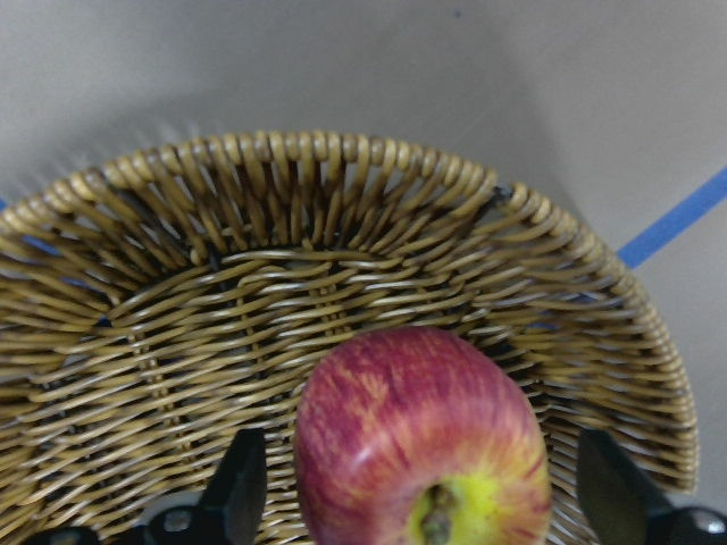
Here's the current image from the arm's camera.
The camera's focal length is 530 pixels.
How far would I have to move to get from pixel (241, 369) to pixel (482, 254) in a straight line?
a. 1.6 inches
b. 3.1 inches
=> b. 3.1 inches
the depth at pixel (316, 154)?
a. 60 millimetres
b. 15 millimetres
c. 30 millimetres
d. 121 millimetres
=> d. 121 millimetres
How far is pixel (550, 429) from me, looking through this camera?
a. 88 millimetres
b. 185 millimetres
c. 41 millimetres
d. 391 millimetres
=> b. 185 millimetres
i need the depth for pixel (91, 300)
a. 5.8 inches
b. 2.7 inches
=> a. 5.8 inches
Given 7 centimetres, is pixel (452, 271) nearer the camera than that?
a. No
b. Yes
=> a. No
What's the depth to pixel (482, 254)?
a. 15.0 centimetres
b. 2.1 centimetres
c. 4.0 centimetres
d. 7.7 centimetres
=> a. 15.0 centimetres
